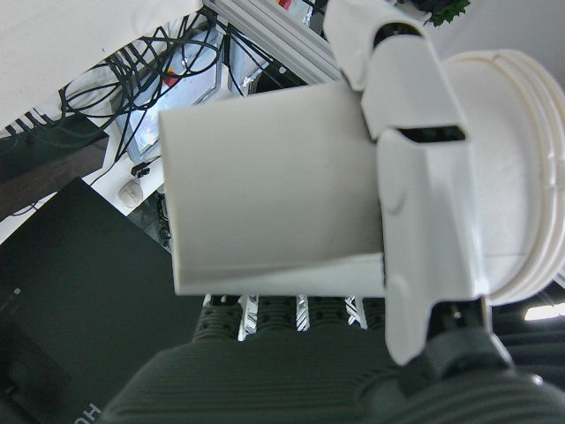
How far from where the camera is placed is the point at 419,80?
0.078 meters

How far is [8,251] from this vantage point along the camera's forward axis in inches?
23.88

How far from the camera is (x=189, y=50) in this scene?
2.084 ft

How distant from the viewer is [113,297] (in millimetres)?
622

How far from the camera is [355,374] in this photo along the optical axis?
0.296 ft

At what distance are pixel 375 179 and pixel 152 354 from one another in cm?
58.9

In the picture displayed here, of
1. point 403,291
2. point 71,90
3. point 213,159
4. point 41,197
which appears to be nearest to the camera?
point 403,291

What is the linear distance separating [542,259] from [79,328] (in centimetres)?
64.4

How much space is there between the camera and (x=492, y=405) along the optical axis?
6.4 centimetres

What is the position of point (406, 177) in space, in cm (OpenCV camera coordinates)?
(2.2, -0.7, 7.3)

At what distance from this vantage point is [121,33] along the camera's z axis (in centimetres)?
47.9

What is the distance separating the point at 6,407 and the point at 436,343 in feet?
1.973

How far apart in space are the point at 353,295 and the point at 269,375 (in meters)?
0.036

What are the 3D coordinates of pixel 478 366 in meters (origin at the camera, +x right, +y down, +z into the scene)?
(0.033, 0.025, 0.069)

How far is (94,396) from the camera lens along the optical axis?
576 millimetres

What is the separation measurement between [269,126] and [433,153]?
0.042 meters

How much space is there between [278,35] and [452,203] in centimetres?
59.5

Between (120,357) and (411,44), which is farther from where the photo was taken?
(120,357)

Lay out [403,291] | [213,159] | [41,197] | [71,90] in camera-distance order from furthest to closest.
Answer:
[41,197] → [71,90] → [213,159] → [403,291]

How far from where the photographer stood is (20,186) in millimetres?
530

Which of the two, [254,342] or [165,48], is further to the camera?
[165,48]

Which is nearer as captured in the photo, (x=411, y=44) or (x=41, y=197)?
(x=411, y=44)

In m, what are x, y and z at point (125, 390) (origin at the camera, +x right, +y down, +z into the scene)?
(-0.034, 0.038, 0.089)
